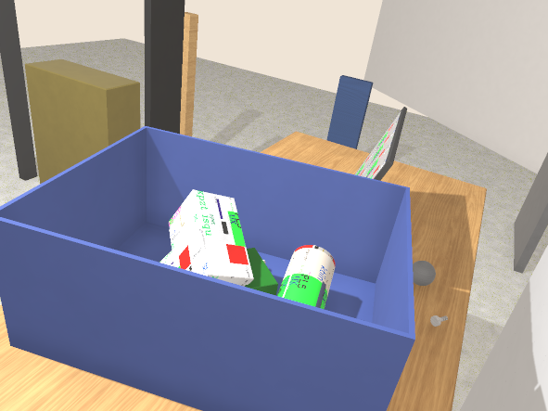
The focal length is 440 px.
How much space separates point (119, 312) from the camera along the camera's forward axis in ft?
1.38

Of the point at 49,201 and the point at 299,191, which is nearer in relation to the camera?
the point at 49,201

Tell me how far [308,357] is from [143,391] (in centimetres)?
19.7

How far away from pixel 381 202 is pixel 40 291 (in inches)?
17.16

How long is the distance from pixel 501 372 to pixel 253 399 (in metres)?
0.90

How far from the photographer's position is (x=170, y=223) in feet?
1.97

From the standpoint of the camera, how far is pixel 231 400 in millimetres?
436

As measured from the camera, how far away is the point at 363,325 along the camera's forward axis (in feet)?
1.16

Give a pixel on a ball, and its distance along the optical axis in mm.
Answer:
(423, 273), 677 mm

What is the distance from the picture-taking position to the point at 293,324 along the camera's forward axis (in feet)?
1.22

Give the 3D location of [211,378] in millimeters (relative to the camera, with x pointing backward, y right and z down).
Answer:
(-430, -61, 170)

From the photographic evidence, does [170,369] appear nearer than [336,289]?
Yes

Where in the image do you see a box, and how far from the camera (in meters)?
[210, 238], 0.526 meters

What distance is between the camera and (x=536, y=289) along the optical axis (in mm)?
1046

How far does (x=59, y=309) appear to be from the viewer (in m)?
0.44

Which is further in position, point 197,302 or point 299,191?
point 299,191

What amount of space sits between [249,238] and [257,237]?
0.01 metres

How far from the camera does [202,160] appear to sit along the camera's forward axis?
26.17 inches

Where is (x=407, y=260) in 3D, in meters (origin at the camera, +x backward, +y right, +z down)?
(-0.446, 0.135, 0.056)
